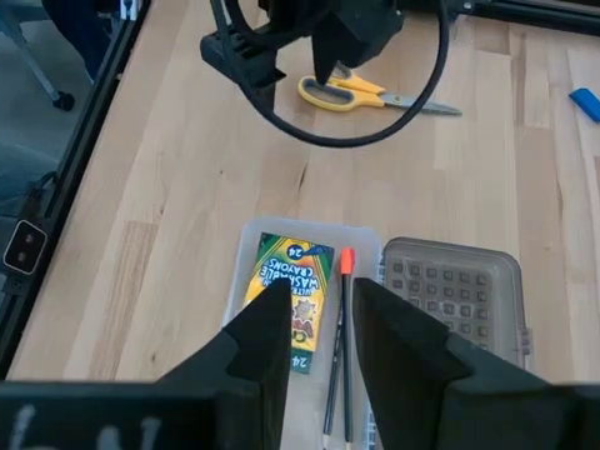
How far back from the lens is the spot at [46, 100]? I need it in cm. Approx. 127 centimeters
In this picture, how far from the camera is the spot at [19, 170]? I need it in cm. Approx. 62 centimeters
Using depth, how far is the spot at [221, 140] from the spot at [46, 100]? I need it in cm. Approx. 115 centimeters
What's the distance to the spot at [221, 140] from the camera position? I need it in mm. Approx. 451 millimeters
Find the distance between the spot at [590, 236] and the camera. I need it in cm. Approx. 45 centimeters
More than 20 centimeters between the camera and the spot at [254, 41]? Yep
